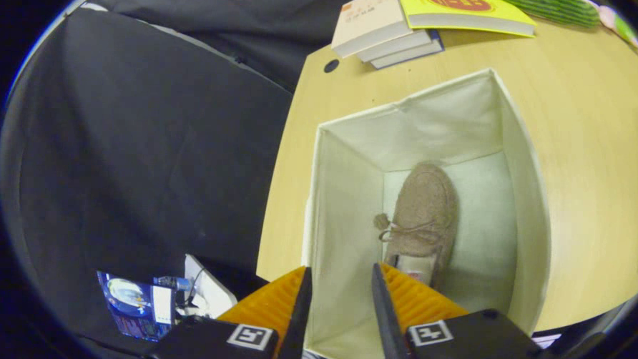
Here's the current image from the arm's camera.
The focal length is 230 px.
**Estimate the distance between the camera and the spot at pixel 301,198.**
0.519 m

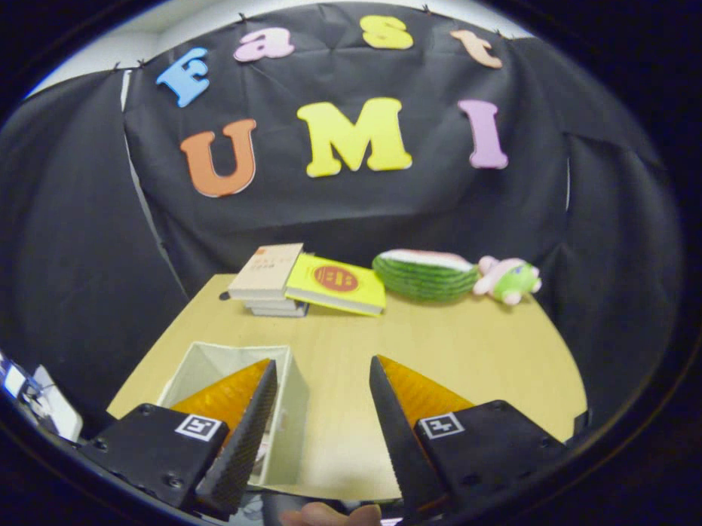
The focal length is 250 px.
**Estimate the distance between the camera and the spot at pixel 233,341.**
0.584 m

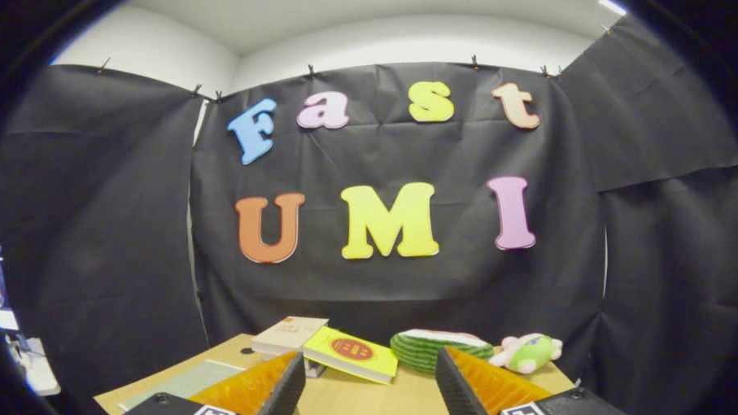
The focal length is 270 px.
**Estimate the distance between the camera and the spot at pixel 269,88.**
1.259 m

